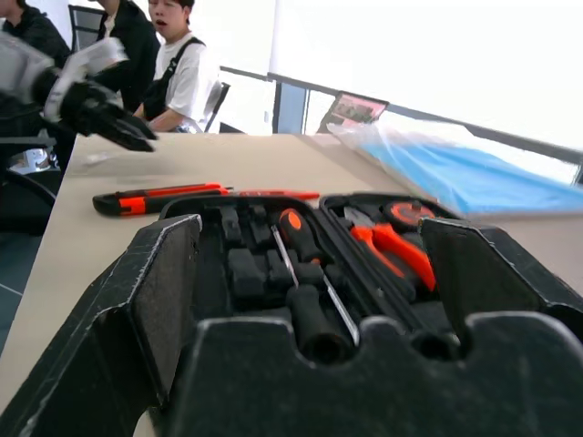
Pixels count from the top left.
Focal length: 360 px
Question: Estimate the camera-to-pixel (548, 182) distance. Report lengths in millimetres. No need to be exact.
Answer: approx. 586 mm

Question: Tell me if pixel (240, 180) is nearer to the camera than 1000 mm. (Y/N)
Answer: Y

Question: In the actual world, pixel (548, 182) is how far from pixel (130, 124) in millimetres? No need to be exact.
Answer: approx. 639 mm

